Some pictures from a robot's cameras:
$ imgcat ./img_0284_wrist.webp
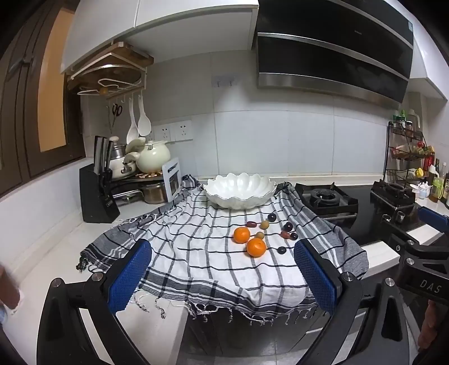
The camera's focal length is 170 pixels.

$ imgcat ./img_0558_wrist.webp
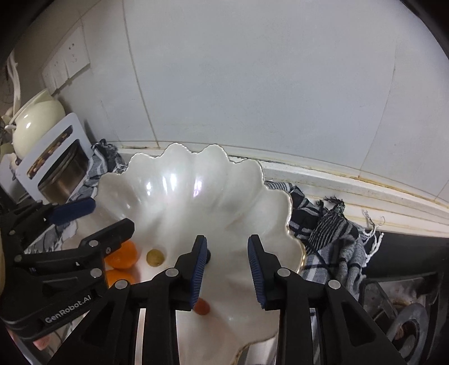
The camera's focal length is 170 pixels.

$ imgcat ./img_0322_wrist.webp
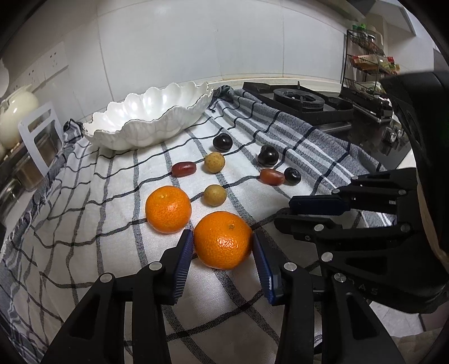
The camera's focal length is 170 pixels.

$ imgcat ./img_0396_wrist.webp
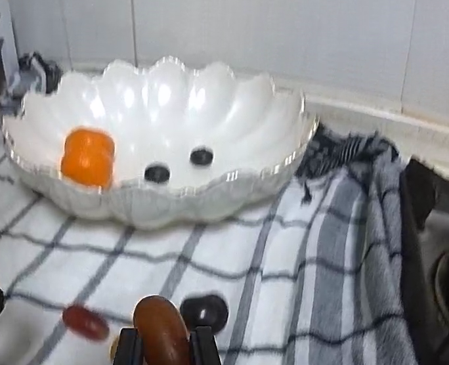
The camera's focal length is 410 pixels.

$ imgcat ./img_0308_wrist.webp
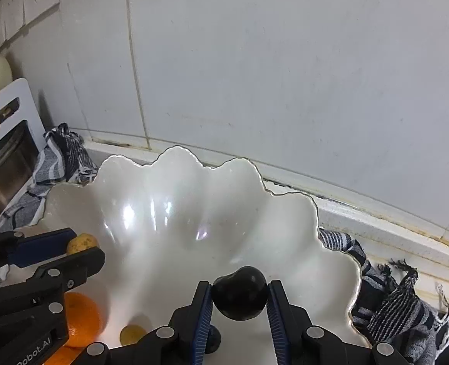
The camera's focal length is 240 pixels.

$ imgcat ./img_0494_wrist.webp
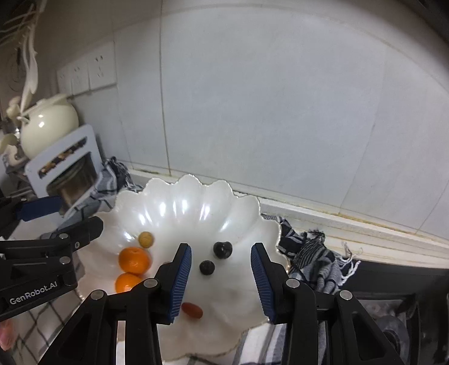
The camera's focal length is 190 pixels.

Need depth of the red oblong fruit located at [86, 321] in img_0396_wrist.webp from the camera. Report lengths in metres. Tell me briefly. 0.22m or so.
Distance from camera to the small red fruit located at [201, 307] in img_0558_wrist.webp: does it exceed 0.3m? No.
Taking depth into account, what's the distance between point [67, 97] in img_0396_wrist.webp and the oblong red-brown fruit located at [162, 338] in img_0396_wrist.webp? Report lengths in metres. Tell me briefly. Just about 0.36m.
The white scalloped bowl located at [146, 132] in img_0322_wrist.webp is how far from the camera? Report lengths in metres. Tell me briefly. Around 0.22m.
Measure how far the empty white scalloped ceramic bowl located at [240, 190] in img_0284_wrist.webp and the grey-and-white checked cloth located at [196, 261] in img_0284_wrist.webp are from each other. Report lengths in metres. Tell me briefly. About 0.43m, straight-line.
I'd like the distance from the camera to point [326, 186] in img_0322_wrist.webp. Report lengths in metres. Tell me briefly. About 0.17m.
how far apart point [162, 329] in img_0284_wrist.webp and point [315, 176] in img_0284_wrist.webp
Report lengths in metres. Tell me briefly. Roughly 0.85m.
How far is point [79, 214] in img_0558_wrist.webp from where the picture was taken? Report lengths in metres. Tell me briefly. Maybe 0.13m.
